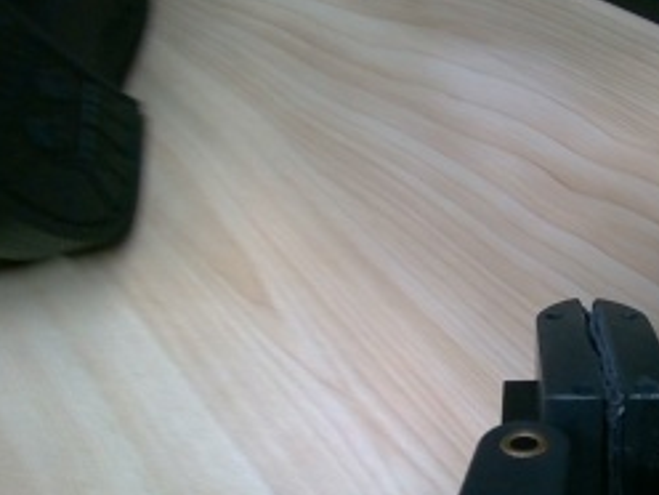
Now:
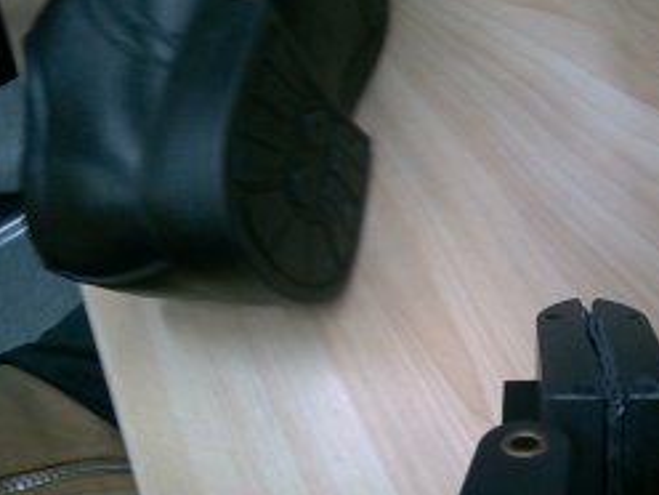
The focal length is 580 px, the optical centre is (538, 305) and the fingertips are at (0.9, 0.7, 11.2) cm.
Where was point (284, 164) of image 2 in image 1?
[14, 110]
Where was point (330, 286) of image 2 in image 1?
[103, 225]
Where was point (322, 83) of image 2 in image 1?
[58, 45]
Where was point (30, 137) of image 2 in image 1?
out of view
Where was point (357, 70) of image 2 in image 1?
[117, 43]
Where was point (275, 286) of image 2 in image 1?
[26, 219]
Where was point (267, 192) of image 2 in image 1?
out of view
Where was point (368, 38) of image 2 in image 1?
[123, 14]
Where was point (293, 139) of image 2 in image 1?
[25, 90]
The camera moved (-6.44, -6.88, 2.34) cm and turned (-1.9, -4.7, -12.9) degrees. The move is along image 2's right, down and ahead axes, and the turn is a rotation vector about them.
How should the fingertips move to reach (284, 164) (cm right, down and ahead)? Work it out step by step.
In image 1: (14, 110)
Lens distortion: small
Without the rotation = (14, 110) rotated by (1.9, 4.7, 12.9) degrees = (142, 0)
Shift in y = 0 - 164 = -164 px
Pixels from centre = 0 - 305 = -305 px
Depth = (focal length × move down - pixels from centre × move ahead) / shift = (580 × (-6.88) - (-305) × 2.34) / (-164) = (-3990.4 - (-713.7)) / (-164) = -3276.7 / (-164) = 20.0 cm
Right of the camera = (x - centre x) × depth / focal length = (284 - 538) × 20.0 / 580 = -8.8 cm
Down from the camera = (y - centre y) × depth / focal length = (164 - 305) × 20.0 / 580 = -4.9 cm
From the fingertips = (right, down, depth) - fingertips = (-8.8, -4.9, 20.0) - (0.9, 0.7, 11.2) = (-9.7, -5.6, 8.8) cm
Between the fingers? no
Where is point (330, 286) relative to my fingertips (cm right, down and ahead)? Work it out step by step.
In image 1: (103, 225)
Lens distortion: small
Without the rotation = (103, 225) rotated by (1.9, 4.7, 12.9) degrees = (199, 125)
Shift in y = 125 - 286 = -161 px
Pixels from centre = 125 - 305 = -180 px
Depth = (focal length × move down - pixels from centre × move ahead) / shift = (580 × (-6.88) - (-180) × 2.34) / (-161) = (-3990.4 - (-421.2)) / (-161) = -3569.2 / (-161) = 22.2 cm
Right of the camera = (x - centre x) × depth / focal length = (330 - 538) × 22.2 / 580 = -8.0 cm
Down from the camera = (y - centre y) × depth / focal length = (286 - 305) × 22.2 / 580 = -0.7 cm
From the fingertips = (right, down, depth) - fingertips = (-8.0, -0.7, 22.2) - (0.9, 0.7, 11.2) = (-8.9, -1.4, 11.0) cm
Between the fingers? no
